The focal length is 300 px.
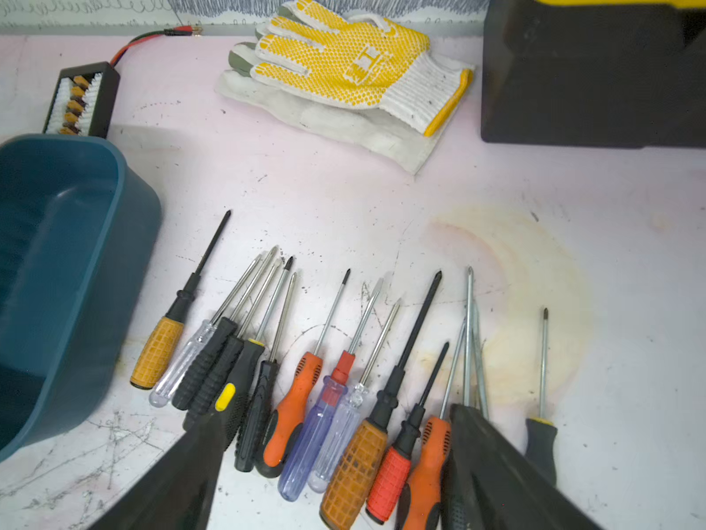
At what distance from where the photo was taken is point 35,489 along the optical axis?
0.769ft

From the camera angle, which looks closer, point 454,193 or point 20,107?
point 454,193

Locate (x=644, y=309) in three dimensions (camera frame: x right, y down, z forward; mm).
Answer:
(218, 31, 237)

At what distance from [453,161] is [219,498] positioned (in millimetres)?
331

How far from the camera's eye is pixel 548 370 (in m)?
0.231

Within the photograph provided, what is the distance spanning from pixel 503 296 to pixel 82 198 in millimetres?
433

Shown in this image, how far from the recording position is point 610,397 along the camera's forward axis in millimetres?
223

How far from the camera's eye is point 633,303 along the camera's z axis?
0.784 feet

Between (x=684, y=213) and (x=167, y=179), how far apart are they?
1.548 feet

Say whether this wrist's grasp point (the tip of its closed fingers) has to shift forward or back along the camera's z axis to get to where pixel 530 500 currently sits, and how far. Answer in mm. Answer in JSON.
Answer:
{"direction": "back", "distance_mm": 33}

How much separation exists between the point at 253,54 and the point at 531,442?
426 mm

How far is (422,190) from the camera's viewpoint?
27.9 cm

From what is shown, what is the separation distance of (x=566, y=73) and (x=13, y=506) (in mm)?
523

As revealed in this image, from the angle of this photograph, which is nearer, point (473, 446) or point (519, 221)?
point (473, 446)

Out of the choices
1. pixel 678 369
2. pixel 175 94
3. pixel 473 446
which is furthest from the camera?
pixel 175 94

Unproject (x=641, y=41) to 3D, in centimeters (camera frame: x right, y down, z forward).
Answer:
(16.2, -11.8, 17.6)

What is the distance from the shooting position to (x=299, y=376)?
229 millimetres

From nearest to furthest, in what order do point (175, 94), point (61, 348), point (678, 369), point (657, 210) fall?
point (61, 348) → point (678, 369) → point (657, 210) → point (175, 94)

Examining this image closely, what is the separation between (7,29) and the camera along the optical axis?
41.2 centimetres

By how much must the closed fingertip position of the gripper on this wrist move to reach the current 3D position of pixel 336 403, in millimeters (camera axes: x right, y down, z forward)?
(-8, 47, 127)

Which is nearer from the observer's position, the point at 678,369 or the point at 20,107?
the point at 678,369

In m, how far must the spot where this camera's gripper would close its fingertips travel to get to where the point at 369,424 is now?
0.132

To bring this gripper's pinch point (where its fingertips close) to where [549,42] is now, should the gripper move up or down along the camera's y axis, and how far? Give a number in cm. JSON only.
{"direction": "up", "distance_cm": 16.7}

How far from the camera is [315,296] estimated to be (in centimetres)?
26.1

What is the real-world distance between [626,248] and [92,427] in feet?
1.534

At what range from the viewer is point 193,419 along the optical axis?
22.5cm

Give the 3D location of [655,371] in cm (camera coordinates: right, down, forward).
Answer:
(21.5, 7.0, 22.6)
